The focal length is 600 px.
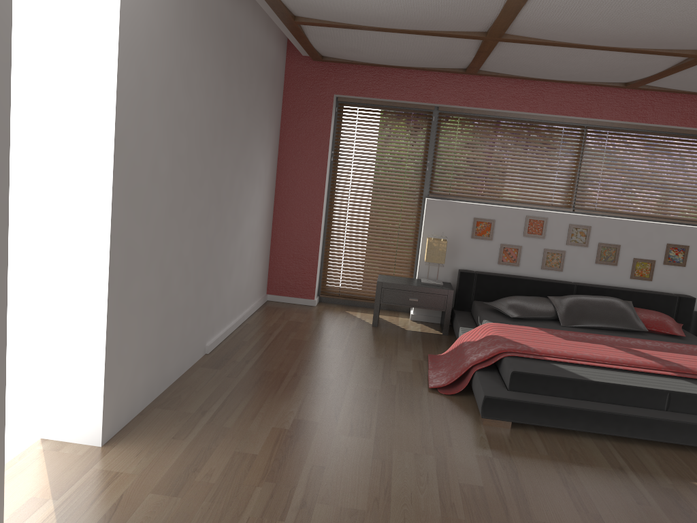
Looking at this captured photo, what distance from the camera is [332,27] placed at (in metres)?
4.21

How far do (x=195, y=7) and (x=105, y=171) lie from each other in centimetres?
127

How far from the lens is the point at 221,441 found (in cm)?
301

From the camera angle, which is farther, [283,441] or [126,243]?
[283,441]

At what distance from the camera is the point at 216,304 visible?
4.46 m

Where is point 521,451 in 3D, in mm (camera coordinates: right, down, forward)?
(935, 1023, 3257)

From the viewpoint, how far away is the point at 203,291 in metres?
4.11

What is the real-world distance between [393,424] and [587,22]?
248 cm

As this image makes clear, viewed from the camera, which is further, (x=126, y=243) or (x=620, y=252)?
(x=620, y=252)

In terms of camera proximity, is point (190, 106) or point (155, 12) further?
point (190, 106)

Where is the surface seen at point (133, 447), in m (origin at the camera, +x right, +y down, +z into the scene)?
(-1.02, 0.88, 2.86)

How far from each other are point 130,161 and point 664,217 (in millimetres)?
5115

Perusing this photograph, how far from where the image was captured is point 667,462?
10.8ft

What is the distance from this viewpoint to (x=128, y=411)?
122 inches

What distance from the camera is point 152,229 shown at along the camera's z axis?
10.3 feet

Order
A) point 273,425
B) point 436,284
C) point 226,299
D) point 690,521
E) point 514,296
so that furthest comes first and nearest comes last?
point 436,284, point 514,296, point 226,299, point 273,425, point 690,521

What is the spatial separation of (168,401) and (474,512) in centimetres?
179

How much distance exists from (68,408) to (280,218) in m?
3.47

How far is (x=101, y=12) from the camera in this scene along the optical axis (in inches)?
100

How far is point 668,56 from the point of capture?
4111 millimetres

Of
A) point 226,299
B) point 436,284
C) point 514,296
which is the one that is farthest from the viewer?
point 436,284

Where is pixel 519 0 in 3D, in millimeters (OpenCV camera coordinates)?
(894, -1368, 3164)

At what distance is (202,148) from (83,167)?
3.85 feet
